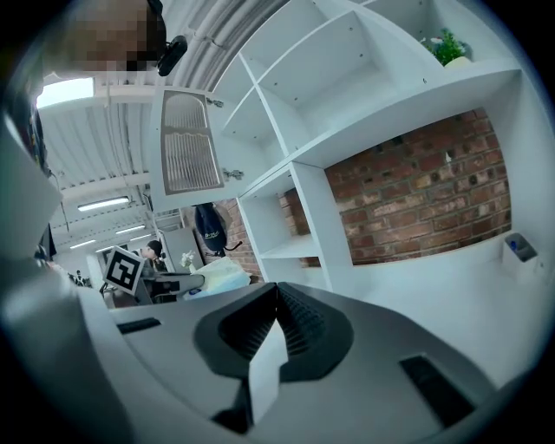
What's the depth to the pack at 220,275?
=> About 25.8cm from the camera.
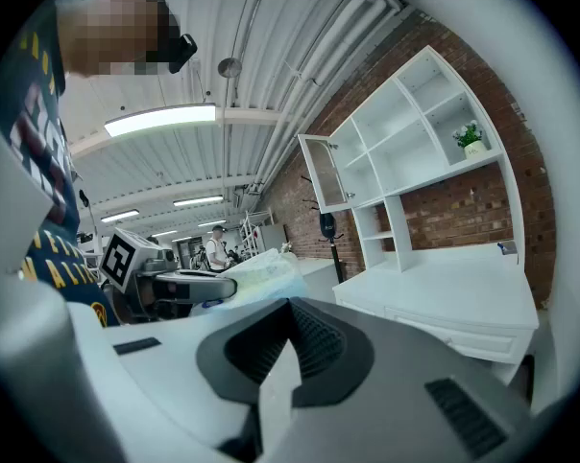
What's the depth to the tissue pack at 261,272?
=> About 17.5cm from the camera.
